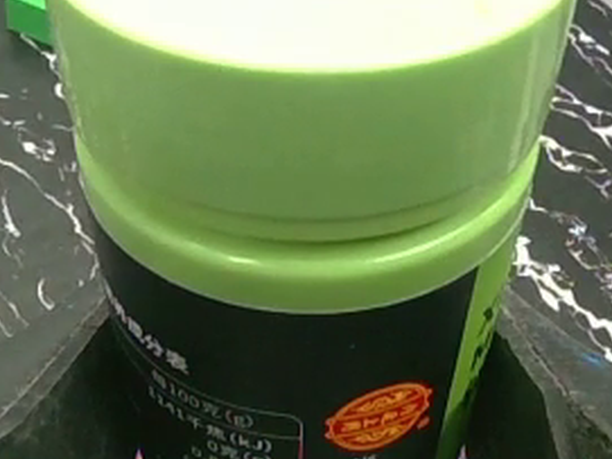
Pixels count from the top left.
Input: Range to pixel (299,319)? (Unit: metres) Answer in JSON.
Output: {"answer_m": 0.082}
Input: Please report the distance between the lens and pixel (315,206). (Unit: metres) Answer in JSON.
Output: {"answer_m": 0.072}
Input: Measure the straight-line distance from pixel (583,412) to pixel (464,349). (Unit: metres) Answer in JSON.
Output: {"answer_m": 0.015}
Input: Is the camera more than 0.07 m away from pixel (414,390)? Answer in JSON.
Output: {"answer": true}
Input: Please tell me the depth of pixel (583,412) as seen from the camera. (Unit: metres) Answer in JSON.
Output: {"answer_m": 0.087}
Input: Could you estimate how far pixel (464,349) is from the camera? (Unit: metres) Answer in JSON.
Output: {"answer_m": 0.097}
